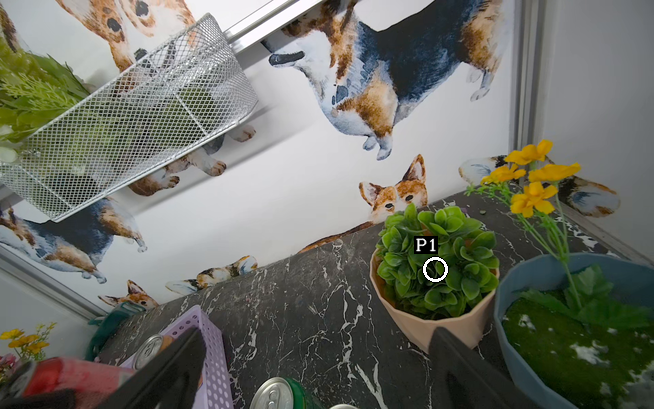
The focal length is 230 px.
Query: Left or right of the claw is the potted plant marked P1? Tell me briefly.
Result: I'd say right.
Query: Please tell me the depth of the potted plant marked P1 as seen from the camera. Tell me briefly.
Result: Depth: 235 mm.
